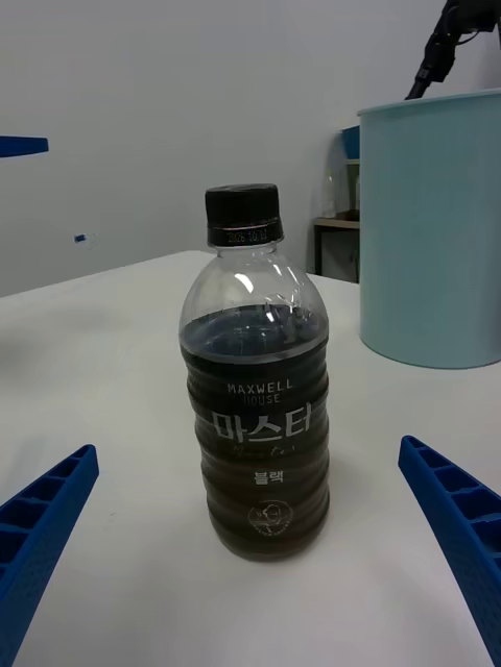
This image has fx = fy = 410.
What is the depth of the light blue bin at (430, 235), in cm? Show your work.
True size ≈ 21.9 cm
Edges: (430, 99), (430, 366)
Size in the image = 366 − 99 = 267 px
Distance = focal length × true size / size in the image = 410 × 21.9 / 267 = 33.6 cm
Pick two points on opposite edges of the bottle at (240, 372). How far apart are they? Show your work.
True size ≈ 6.2 cm
Edges: (188, 372), (326, 372)
Size in the image = 326 − 188 = 138 px
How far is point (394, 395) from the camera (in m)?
0.342
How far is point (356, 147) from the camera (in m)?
1.822
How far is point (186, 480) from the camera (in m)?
0.271
